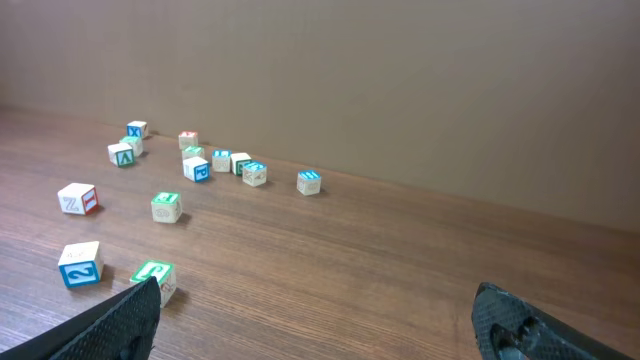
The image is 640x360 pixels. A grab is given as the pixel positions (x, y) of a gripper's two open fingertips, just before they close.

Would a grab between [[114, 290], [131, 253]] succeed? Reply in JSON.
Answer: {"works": false, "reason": "misses"}

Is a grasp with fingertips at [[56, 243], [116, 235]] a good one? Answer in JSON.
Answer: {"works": false, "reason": "misses"}

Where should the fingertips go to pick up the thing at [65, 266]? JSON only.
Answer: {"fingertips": [[53, 275], [114, 265]]}

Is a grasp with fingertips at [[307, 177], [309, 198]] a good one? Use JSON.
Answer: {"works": true}

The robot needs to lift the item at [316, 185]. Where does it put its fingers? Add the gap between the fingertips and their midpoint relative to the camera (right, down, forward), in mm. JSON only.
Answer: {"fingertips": [[291, 192], [324, 183]], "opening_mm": 71, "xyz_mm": [-14, 15, 557]}

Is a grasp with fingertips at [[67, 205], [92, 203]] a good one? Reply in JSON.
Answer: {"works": false, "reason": "too_narrow"}

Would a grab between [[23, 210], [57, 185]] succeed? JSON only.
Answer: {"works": false, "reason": "misses"}

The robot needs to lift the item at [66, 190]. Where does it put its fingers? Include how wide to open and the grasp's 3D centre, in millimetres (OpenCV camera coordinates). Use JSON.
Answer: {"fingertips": [[47, 206], [111, 202]], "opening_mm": 73, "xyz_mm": [-321, 35, 436]}

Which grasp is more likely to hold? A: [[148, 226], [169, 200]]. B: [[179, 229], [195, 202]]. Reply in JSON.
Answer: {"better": "A", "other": "slips"}

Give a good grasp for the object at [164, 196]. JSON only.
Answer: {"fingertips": [[143, 209], [192, 211]]}

